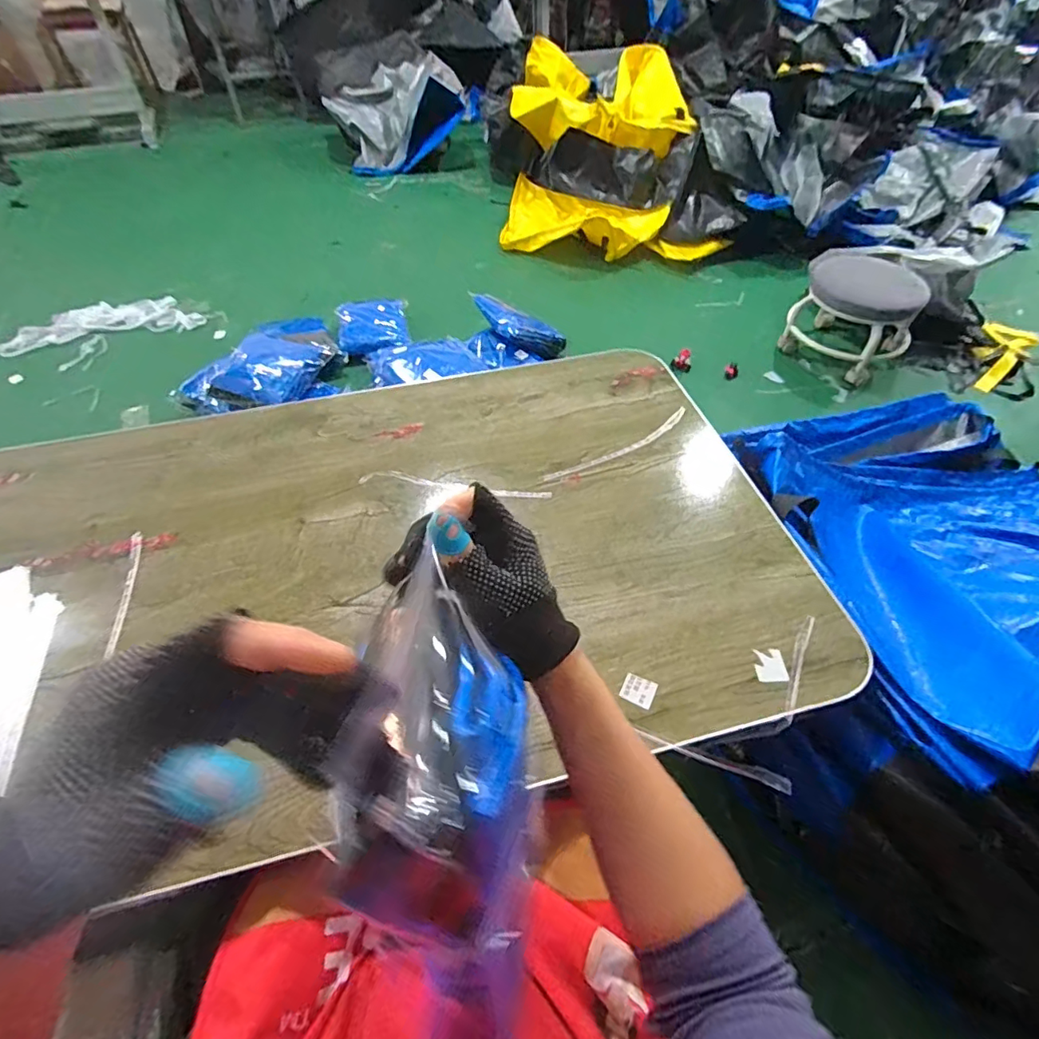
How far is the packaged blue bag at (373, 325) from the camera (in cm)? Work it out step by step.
Endpoints: (337, 332), (408, 332)
True size ≈ 21.9 cm
Size in the image = 408 − 337 = 71 px
Focal length ≈ 530 px
Distance = focal length × true size ÷ size in the image = 530 × 21.9 ÷ 71 = 163.5 cm
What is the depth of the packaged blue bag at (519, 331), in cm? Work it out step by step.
Endpoints: (472, 298), (566, 344)
True size ≈ 30.1 cm
Size in the image = √((566 − 472)² + (344 − 298)²) = 105 px
Distance = focal length × true size ÷ size in the image = 530 × 30.1 ÷ 105 = 151.9 cm
